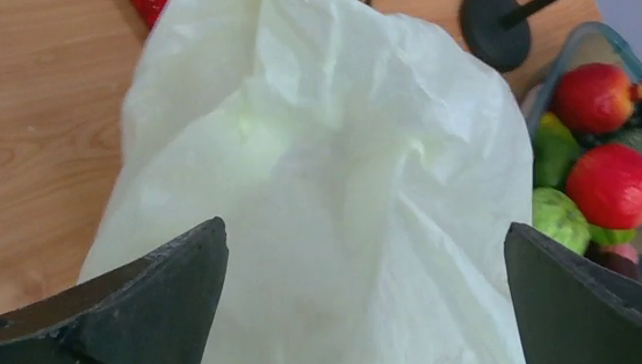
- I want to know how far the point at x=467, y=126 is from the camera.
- 275 mm
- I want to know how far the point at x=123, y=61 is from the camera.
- 412 mm
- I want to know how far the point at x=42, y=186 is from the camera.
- 374 mm
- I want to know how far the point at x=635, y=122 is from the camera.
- 545 mm
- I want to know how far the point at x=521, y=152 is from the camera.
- 286 mm
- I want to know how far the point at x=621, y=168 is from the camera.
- 414 mm
